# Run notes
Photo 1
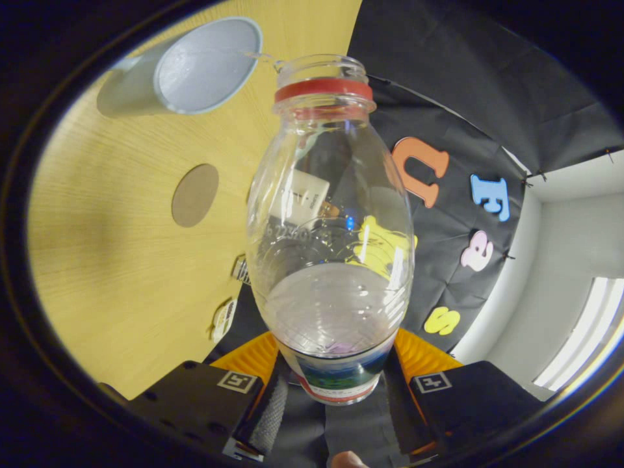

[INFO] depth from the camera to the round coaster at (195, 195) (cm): 29.0
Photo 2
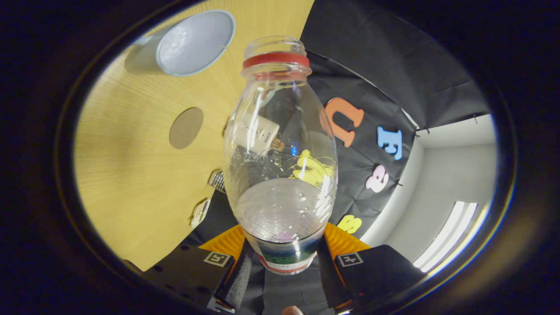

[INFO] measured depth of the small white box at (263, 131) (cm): 6.3
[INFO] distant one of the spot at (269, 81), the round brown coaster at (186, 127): round brown coaster at (186, 127)
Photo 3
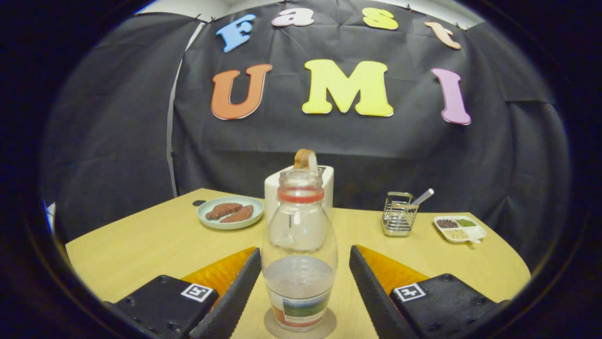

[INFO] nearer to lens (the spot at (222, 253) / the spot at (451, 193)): spot at (222, 253)
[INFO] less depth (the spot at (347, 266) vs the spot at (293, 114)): spot at (347, 266)
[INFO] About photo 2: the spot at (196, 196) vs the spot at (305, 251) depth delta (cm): 37.9
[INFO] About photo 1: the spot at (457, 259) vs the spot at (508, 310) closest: spot at (457, 259)
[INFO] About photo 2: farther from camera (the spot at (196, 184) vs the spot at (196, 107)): spot at (196, 184)
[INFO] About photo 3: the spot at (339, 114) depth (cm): 62.4
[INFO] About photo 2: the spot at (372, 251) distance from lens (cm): 5.7
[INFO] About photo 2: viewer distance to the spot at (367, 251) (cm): 5.8
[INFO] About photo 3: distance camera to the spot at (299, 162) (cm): 41.2
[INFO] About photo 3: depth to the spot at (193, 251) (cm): 30.7
